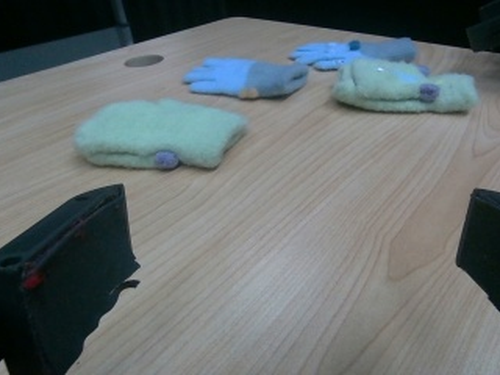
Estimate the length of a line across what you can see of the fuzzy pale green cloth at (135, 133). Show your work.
True size ≈ 11.5 cm
Edge pixels: (75, 133), (242, 133)
Size in the image = 242 - 75 = 167 px
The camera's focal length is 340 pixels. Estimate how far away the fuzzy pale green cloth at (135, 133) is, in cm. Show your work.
Distance = focal length × true size / size in the image = 340 × 11.5 / 167 = 23.4 cm
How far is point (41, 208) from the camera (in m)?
0.204
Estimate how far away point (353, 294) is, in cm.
14.6
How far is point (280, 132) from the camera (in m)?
0.265
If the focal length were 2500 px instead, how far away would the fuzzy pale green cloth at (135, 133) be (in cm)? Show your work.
Distance = focal length × true size / size in the image = 2500 × 11.5 / 167 = 172.2 cm
